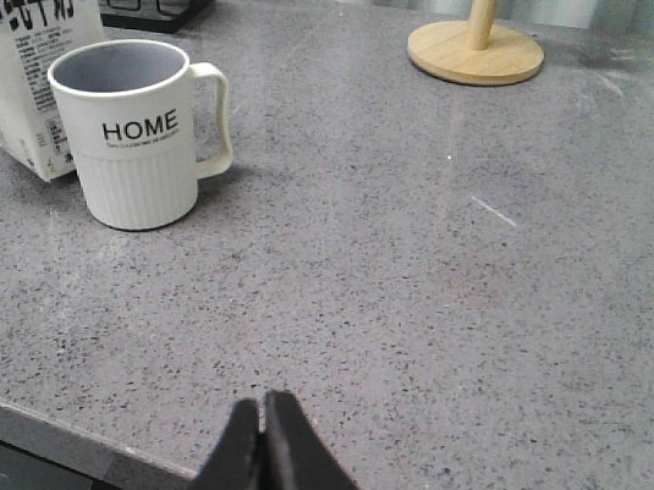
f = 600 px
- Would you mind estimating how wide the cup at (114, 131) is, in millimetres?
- 106 millimetres
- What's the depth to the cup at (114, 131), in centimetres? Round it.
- 34 centimetres
